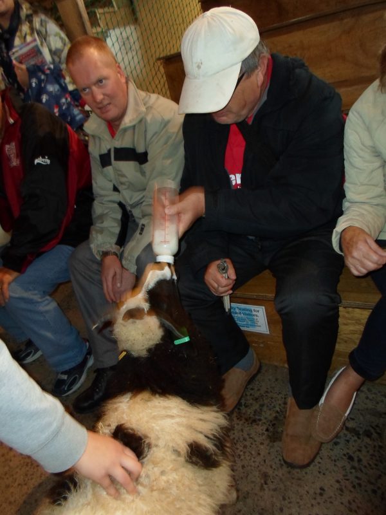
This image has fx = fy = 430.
**So how long's the baby bottle near (x=165, y=221), in meters?**
0.22 metres.

**Please tell me how long the white baseball cap near (x=214, y=57) is. Give it in meters.**
0.28 metres.

**Estimate the baby bottle near (x=165, y=221)'s real width, not how big it looks in the image. Give it in meters.**
0.06 metres.

**Judging by the image, how wide do you think the brown leather shoe near (x=298, y=437) is, in meters?**
0.10 metres.

**Looking at the white baseball cap near (x=214, y=57), how wide is it, in meters?**
0.16 metres.

